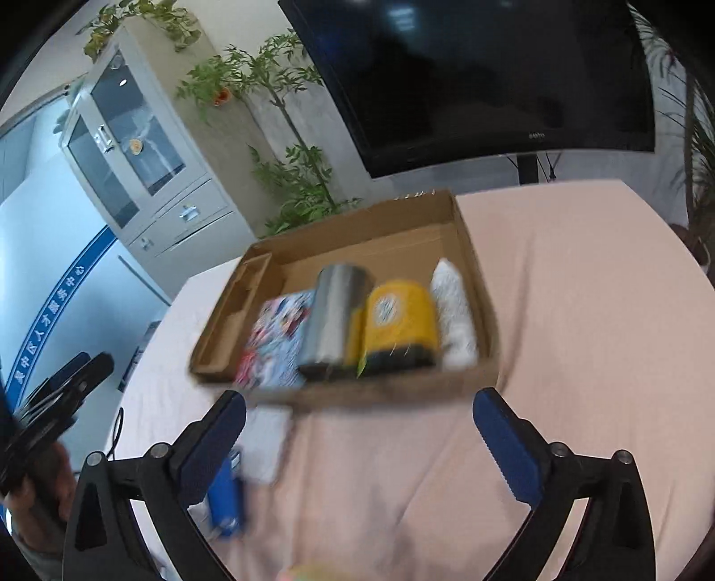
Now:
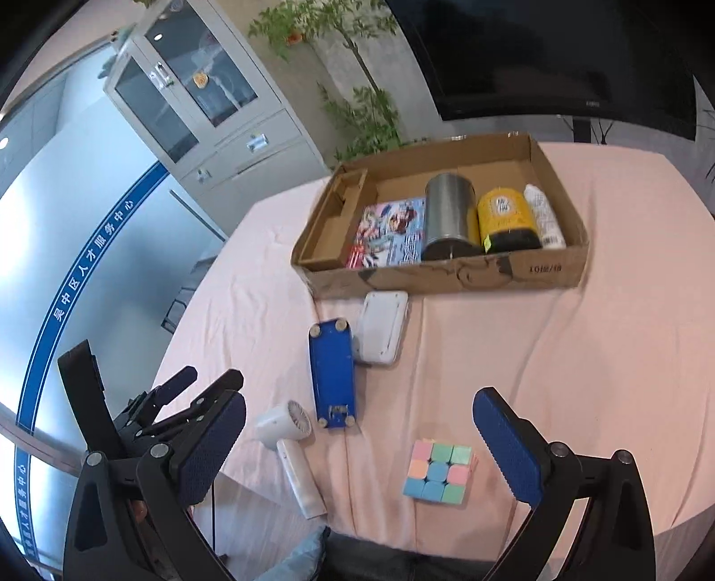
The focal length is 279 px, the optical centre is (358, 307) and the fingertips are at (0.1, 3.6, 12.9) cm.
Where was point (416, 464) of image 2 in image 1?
out of view
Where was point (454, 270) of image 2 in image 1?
[333, 391]
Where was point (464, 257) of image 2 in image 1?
[338, 381]
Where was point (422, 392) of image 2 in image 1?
[302, 521]
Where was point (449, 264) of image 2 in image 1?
[325, 387]
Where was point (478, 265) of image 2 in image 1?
[355, 388]
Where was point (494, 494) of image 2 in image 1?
out of view
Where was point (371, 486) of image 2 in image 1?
out of view
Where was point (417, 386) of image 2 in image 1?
[298, 513]
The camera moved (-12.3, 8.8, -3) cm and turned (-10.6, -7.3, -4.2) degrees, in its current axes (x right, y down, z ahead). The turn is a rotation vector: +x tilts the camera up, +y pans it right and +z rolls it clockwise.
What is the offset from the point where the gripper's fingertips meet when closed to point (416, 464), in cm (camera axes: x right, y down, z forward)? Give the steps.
Match in image 1: out of view, so can't triangulate
Depth by eye ≈ 26.1 cm
Right of the camera ≈ 6.2 cm
Down from the camera ≈ 17.0 cm
From the fingertips = (right, down, depth) − fingertips = (6.2, 17.0, 26.1) − (0.1, 3.6, 12.9) = (6.1, 13.4, 13.2) cm
Would closing now pinch that exact spot? no
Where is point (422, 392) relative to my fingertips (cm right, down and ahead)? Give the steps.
Match in image 1: (302, 521)
Lens distortion: too large to triangulate
Depth by eye ≈ 33.4 cm
Right of the camera ≈ 8.0 cm
Down from the camera ≈ 10.7 cm
From the fingertips = (right, down, depth) − fingertips = (8.0, 10.7, 33.4) − (0.1, 3.6, 12.9) = (7.9, 7.1, 20.5) cm
Would closing now pinch that exact spot? no
